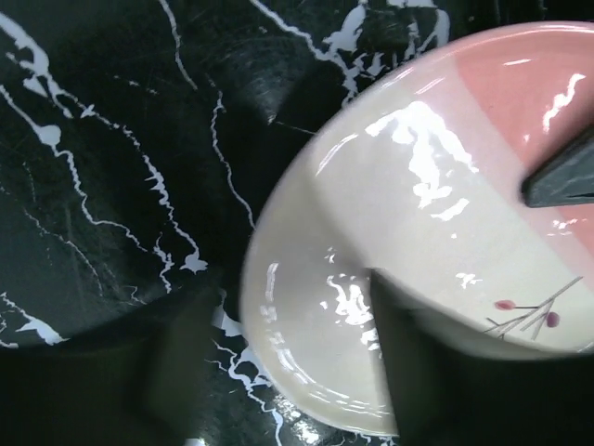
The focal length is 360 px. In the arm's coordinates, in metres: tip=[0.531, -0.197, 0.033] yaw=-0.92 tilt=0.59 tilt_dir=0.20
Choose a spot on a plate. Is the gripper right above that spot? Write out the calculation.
Plate: pixel (405, 188)
Going straight down, the gripper lands at: (293, 273)
Error right in the image ≈ 0.043 m
Error up in the image ≈ 0.035 m
Image right, in the arm's axes = (cos(yaw), sin(yaw)) = (cos(-0.92), sin(-0.92)) = (0.606, -0.796)
Image up, in the arm's axes = (-sin(yaw), cos(yaw)) = (0.796, 0.606)
Move = error right × image right + error up × image up = 0.043 × (0.606, -0.796) + 0.035 × (0.796, 0.606) = (0.054, -0.013) m
New position = tip + move = (0.531, -0.197) + (0.054, -0.013) = (0.585, -0.210) m
Length of the move = √(0.054² + (-0.013)²) = 0.056 m
Lined up (within 0.02 m)? 0.056 ≥ 0.02, so no
